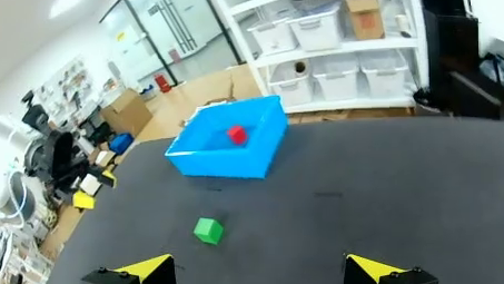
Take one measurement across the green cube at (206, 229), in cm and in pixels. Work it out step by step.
Actual span ≈ 4.6 cm
Edges: (196, 224), (222, 237)
Apparent span = √((222 - 196)² + (237 - 224)²) = 29 px
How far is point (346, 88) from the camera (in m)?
1.401
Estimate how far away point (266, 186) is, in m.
0.403
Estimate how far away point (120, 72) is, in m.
3.706
